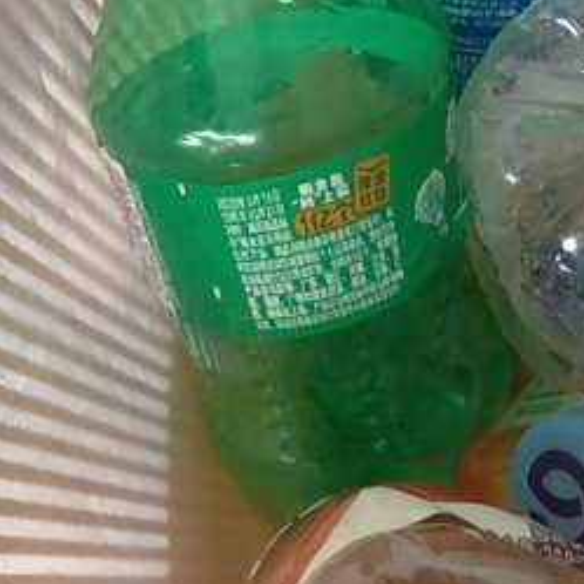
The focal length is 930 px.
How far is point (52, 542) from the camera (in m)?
0.143
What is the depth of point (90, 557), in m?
0.151
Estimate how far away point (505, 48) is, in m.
0.136
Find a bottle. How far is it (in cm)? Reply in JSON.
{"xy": [273, 92], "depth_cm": 13.7}
